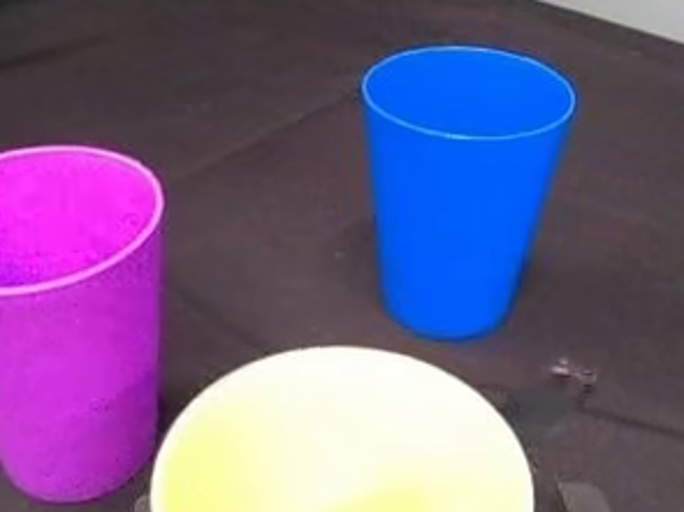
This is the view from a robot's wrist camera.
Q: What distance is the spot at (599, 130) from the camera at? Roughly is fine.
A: About 17 in from the camera.
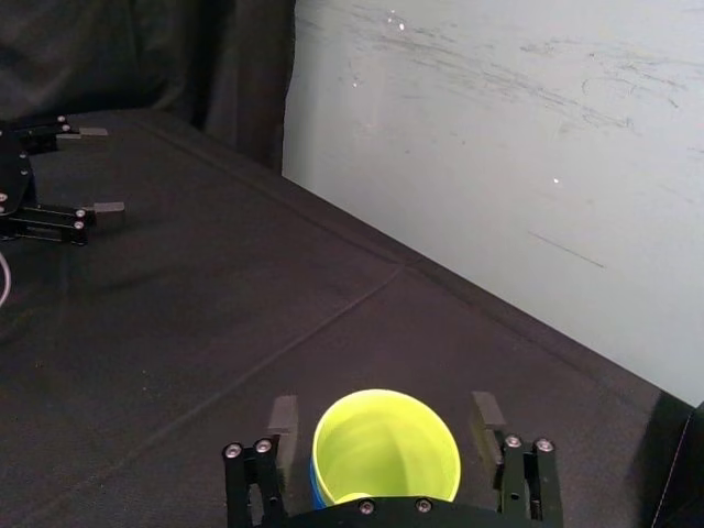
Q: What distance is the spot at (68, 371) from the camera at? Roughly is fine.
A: About 12 in from the camera.
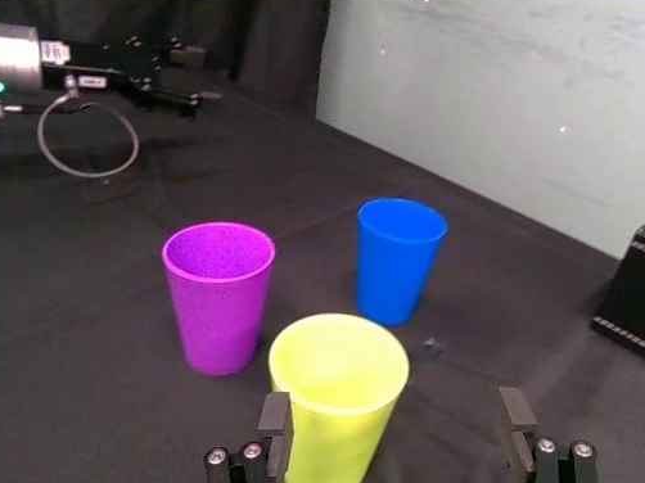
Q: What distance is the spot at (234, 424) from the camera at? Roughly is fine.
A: About 12 in from the camera.
